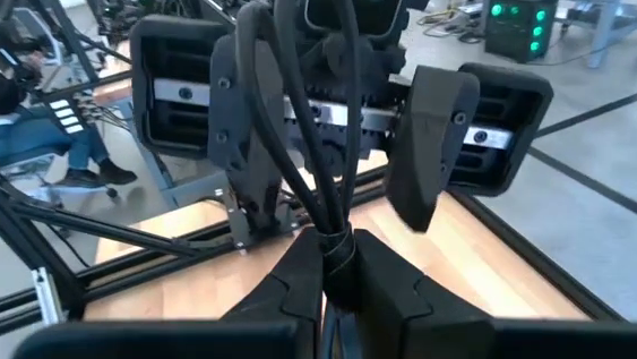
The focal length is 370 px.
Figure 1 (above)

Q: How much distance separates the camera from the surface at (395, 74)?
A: Around 0.6 feet.
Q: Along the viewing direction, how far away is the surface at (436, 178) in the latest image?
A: Around 0.4 feet.
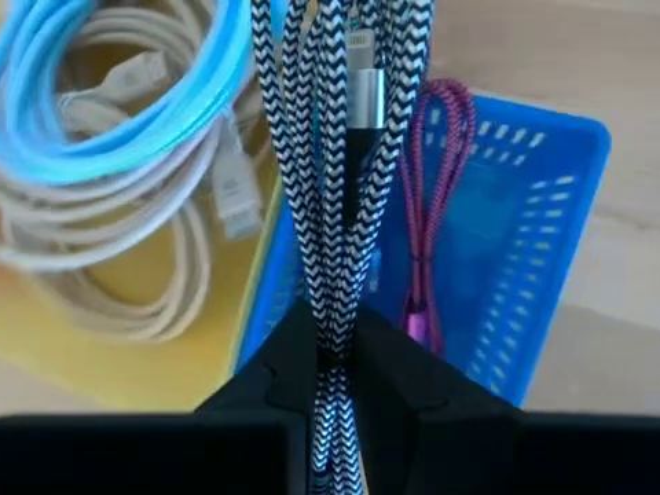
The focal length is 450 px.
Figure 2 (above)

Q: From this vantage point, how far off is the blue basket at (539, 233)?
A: Around 0.7 feet.
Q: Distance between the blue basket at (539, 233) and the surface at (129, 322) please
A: Around 0.7 feet.
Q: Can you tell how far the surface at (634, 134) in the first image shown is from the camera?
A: Around 7.1 feet.
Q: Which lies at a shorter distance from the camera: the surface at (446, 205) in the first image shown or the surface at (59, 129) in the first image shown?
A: The surface at (446, 205) in the first image shown.
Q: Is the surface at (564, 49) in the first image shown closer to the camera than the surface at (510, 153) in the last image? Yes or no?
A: No.
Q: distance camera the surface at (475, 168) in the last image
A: Around 0.8 feet.
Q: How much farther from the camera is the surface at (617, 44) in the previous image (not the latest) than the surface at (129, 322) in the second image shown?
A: 9.5 feet.
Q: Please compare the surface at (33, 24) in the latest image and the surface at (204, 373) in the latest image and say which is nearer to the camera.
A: The surface at (33, 24) in the latest image.
